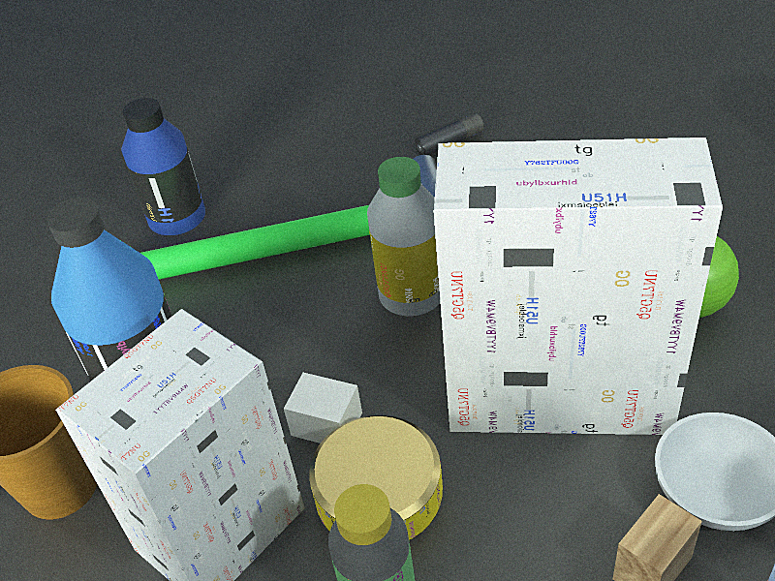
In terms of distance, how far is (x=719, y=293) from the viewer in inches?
26.99

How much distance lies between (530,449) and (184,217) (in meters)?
0.37

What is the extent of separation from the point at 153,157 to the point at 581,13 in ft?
1.67

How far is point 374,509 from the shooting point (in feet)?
1.69

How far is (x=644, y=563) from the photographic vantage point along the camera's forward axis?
21.51 inches

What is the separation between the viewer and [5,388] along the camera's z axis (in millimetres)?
634

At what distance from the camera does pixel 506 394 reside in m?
0.64

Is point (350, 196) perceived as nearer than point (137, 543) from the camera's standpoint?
No

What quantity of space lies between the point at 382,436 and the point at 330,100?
0.44m

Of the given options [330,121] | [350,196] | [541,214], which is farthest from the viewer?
[330,121]

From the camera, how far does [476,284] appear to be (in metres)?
0.56

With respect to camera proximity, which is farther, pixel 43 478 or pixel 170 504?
pixel 43 478

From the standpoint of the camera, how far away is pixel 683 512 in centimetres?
56.4

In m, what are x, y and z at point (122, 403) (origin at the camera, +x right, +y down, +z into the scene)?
(-0.142, 0.061, 0.516)

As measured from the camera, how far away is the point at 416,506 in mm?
595

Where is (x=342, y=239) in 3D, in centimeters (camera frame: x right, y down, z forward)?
(-3.8, -4.3, 80.7)

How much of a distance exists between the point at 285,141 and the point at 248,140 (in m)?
0.04
